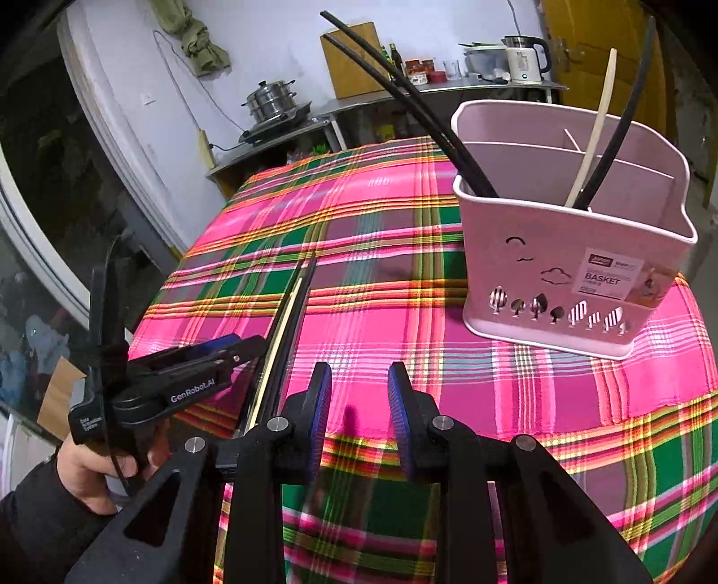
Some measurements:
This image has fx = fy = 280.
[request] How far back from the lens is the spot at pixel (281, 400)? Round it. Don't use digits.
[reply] Twenty centimetres.
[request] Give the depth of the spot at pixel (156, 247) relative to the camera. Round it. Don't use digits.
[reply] One hundred sixty centimetres.
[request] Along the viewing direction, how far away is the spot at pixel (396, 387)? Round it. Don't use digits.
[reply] Ten centimetres.
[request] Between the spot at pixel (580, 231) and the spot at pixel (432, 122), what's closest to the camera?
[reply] The spot at pixel (580, 231).
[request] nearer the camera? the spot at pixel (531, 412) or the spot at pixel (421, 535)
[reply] The spot at pixel (421, 535).
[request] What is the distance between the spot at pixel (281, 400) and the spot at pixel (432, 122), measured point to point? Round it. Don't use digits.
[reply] Twenty-one centimetres.
